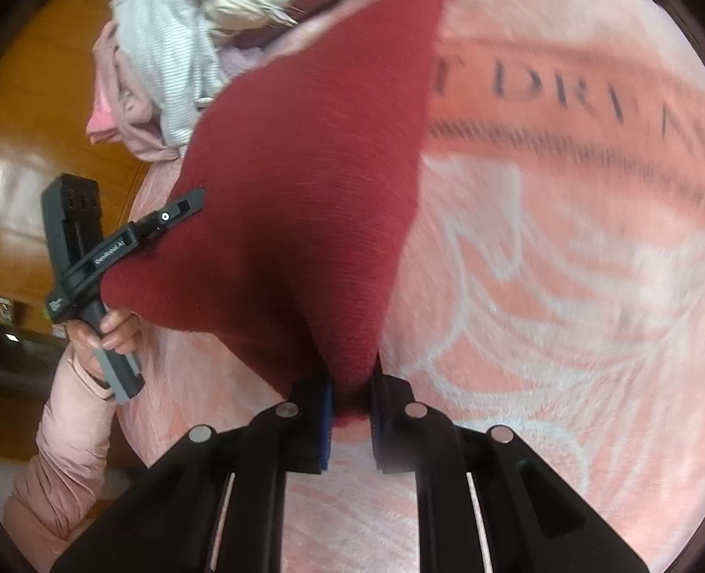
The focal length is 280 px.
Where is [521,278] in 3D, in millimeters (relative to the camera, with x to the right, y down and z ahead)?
(79, -4, 115)

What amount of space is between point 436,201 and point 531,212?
5.2 cm

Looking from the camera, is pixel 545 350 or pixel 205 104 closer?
pixel 545 350

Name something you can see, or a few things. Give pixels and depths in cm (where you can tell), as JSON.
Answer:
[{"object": "dark red knit garment", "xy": [304, 195]}, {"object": "pink patterned bedspread", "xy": [556, 287], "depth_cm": 10.5}]

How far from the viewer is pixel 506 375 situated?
111mm

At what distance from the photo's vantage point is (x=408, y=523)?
116 mm

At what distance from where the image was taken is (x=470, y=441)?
72 millimetres

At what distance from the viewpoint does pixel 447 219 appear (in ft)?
0.46

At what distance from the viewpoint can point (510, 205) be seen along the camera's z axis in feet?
0.40

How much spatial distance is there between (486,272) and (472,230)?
23mm

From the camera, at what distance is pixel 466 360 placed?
0.12 m

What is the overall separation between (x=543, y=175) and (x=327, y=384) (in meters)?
0.14

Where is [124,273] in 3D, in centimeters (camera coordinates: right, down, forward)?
(-18.3, -1.1, 17.2)

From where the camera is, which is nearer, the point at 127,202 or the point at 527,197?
the point at 527,197

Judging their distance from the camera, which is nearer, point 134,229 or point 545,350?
point 545,350

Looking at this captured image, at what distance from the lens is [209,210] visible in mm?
186

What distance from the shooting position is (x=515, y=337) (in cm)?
11.2

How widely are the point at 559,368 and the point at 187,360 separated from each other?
0.32 m
